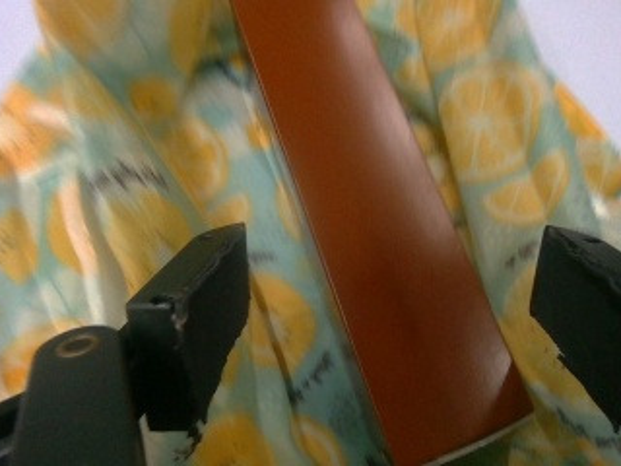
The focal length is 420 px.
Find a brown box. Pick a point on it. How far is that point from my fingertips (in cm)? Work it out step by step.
Where the fingertips would meet: at (381, 257), depth ≈ 11.2 cm
Brown box: at (385, 253), depth ≈ 14.1 cm
Forward = object depth − fingertip depth = 14.1 − 11.2 = 2.9 cm
Right of the fingertips ≈ 0.3 cm
Down from the fingertips ≈ 0.0 cm
Total distance = √(forward² + right² + down²) = √(2.9² + 0.3² + 0.0²) = 2.9 cm
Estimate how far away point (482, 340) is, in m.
0.137
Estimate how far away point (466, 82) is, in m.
0.175
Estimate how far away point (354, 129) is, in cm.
15.3
